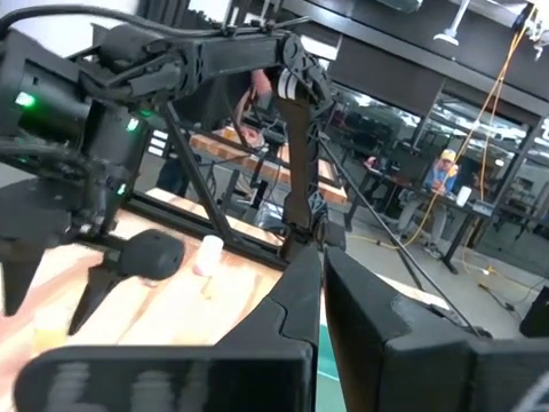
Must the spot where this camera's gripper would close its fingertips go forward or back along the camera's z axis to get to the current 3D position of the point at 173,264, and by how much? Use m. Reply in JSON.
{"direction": "forward", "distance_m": 0.220}

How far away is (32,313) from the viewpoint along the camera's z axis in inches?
16.17

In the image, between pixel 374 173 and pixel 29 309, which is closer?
pixel 29 309

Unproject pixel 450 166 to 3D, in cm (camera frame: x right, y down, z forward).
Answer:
(177.4, -39.8, 365.7)

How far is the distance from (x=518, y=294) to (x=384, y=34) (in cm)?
317.8

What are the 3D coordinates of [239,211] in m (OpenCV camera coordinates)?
(-0.228, 0.034, 2.508)

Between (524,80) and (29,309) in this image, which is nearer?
(29,309)

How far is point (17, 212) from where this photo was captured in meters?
0.270

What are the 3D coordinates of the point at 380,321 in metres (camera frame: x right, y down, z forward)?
(0.019, 0.021, 0.066)

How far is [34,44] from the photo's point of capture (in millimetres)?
269

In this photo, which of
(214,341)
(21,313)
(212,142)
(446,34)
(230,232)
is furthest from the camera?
(446,34)

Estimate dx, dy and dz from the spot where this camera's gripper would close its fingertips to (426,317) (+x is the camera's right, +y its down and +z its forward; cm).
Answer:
(1.2, 0.2, -4.3)

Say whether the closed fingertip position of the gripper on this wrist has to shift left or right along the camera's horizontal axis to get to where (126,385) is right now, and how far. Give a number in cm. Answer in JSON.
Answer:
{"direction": "left", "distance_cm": 3.0}

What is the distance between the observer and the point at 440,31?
3.893 m

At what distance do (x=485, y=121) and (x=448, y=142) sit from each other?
452mm

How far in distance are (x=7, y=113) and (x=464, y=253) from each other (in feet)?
16.207

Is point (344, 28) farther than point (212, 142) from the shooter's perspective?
Yes

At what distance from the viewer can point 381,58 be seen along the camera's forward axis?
4067mm

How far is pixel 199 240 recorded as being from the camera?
28.66 inches

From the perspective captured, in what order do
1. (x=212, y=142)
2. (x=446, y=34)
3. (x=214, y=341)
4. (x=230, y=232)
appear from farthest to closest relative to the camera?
(x=446, y=34), (x=212, y=142), (x=230, y=232), (x=214, y=341)

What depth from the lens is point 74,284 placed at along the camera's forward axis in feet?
1.574

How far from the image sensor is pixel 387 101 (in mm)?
4153

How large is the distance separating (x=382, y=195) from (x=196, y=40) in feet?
13.009

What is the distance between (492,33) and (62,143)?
4.691m

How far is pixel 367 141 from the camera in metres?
4.256

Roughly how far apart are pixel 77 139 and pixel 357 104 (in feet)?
13.801

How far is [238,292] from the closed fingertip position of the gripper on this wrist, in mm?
508
